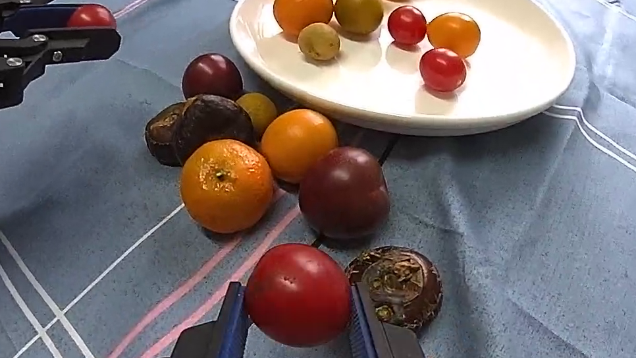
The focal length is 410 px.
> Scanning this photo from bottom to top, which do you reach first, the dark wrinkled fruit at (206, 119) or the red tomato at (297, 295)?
The red tomato
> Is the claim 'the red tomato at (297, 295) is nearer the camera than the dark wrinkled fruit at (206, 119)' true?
Yes
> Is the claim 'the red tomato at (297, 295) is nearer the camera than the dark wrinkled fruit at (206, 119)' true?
Yes
